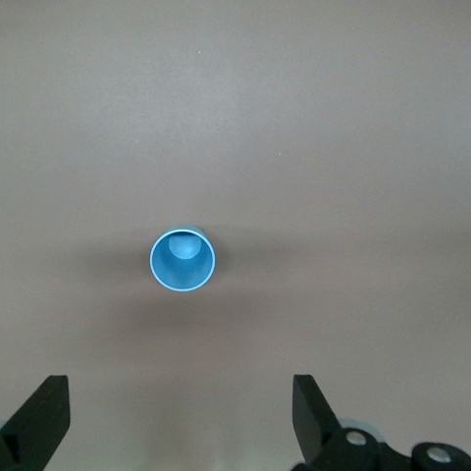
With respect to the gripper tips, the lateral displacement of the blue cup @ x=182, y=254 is 2.6 centimetres to the left.
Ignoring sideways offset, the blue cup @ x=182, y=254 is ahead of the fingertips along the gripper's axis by 39.8 centimetres.
